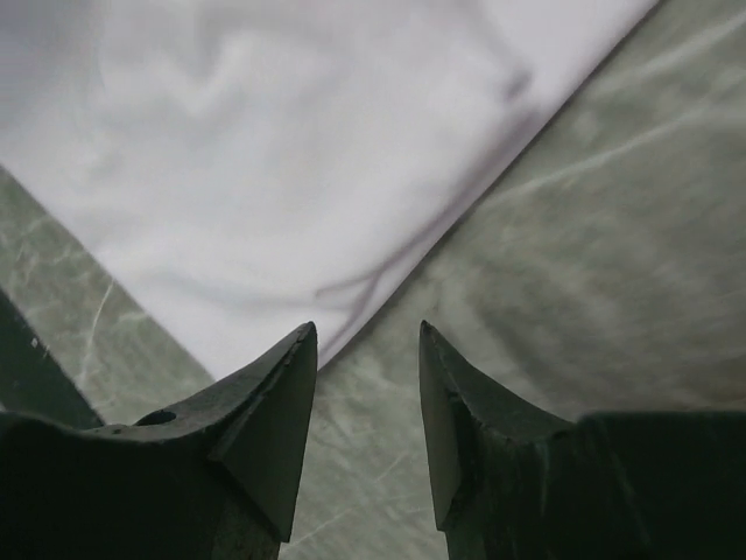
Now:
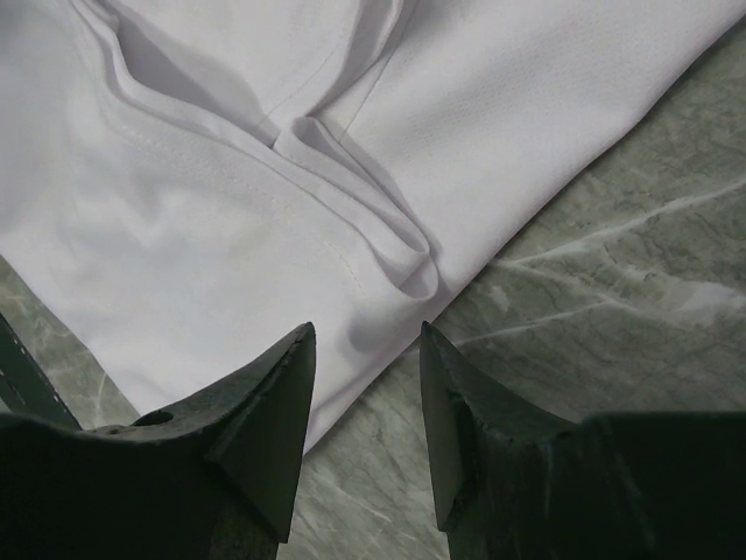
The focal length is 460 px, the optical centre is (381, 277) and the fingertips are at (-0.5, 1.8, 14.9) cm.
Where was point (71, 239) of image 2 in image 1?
[93, 126]
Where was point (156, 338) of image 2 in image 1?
[184, 227]
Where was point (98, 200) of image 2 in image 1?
[137, 68]
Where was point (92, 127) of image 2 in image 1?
out of view
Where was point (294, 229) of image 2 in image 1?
[377, 63]
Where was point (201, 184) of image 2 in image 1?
[273, 25]
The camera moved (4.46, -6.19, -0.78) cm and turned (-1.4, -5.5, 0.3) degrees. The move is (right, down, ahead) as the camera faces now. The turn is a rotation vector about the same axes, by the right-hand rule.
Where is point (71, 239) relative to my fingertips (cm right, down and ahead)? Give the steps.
In image 1: (93, 126)
Lens distortion: small
Without the rotation = (93, 126) rotated by (1.4, 5.5, -0.3) degrees = (148, 123)
Shift in y = 123 - 239 = -116 px
Pixels from centre = 123 - 277 = -154 px
Depth = (focal length * move down - pixels from centre * move ahead) / shift = (460 * (-6.19) - (-154) * (-0.78)) / (-116) = (-2847.4 - 120.12) / (-116) = -2967.52 / (-116) = 25.6 cm
Right of the camera ~ -17.5 cm
Down from the camera ~ -2.1 cm
Offset = (right, down, depth) - fingertips = (-17.5, -2.1, 25.6) - (-0.5, 1.8, 14.9) = (-17.0, -3.9, 10.7) cm
Between the fingers? no
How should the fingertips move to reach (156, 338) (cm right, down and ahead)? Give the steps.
In image 1: (184, 227)
Lens distortion: small
Without the rotation = (184, 227) rotated by (1.4, 5.5, -0.3) degrees = (234, 218)
Shift in y = 218 - 338 = -120 px
Pixels from centre = 218 - 277 = -59 px
Depth = (focal length * move down - pixels from centre * move ahead) / shift = (460 * (-6.19) - (-59) * (-0.78)) / (-120) = (-2847.4 - 46.02) / (-120) = -2893.42 / (-120) = 24.1 cm
Right of the camera = (x - centre x) * depth / focal length = (156 - 381) * 24.1 / 460 = -11.8 cm
Down from the camera = (y - centre y) * depth / focal length = (338 - 277) * 24.1 / 460 = 3.2 cm
Offset = (right, down, depth) - fingertips = (-11.8, 3.2, 24.1) - (-0.5, 1.8, 14.9) = (-11.3, 1.4, 9.2) cm
Between the fingers? no
